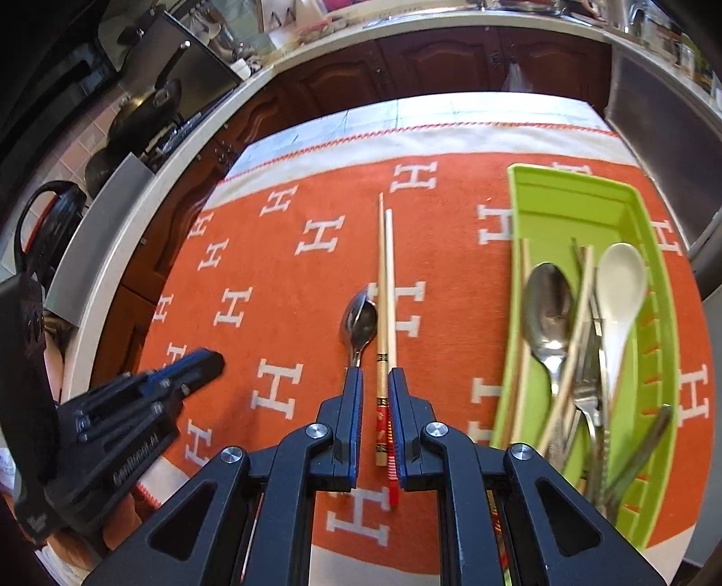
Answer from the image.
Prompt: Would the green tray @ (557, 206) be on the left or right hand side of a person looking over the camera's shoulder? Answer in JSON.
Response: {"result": "right"}

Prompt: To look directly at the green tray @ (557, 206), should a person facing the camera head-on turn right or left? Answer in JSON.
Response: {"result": "left"}

